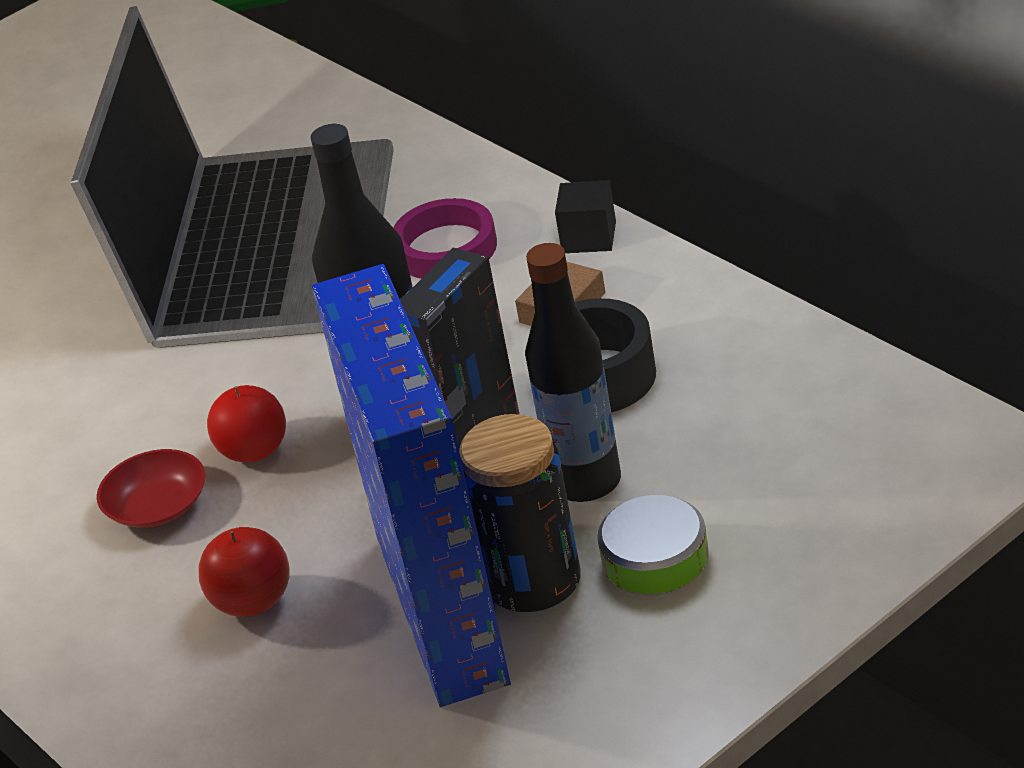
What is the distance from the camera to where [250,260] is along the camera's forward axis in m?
2.249

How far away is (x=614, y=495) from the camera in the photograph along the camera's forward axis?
1.931 m

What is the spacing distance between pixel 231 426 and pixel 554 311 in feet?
1.092

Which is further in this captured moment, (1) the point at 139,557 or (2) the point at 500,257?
(2) the point at 500,257

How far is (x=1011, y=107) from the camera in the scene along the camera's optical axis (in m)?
2.072

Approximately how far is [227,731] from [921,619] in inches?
42.15

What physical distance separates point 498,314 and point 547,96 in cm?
75.9

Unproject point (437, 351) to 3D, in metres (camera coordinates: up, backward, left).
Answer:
(0.026, -1.880, 0.060)

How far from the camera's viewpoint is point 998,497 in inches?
73.21

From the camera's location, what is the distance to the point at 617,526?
1850 mm

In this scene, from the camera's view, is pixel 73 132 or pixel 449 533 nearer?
pixel 449 533

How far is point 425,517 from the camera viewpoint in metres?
1.662

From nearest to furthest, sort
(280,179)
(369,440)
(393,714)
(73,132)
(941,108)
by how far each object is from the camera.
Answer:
1. (369,440)
2. (393,714)
3. (941,108)
4. (280,179)
5. (73,132)

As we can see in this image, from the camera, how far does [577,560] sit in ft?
6.047

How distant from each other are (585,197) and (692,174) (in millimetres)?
353

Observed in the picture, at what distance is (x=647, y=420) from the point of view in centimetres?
199.8

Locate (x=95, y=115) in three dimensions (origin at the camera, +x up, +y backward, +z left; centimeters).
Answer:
(24.5, -214.9, 38.0)

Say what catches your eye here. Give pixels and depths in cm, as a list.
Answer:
- can [653,544]: 182.7 cm
- jar [521,512]: 176.7 cm
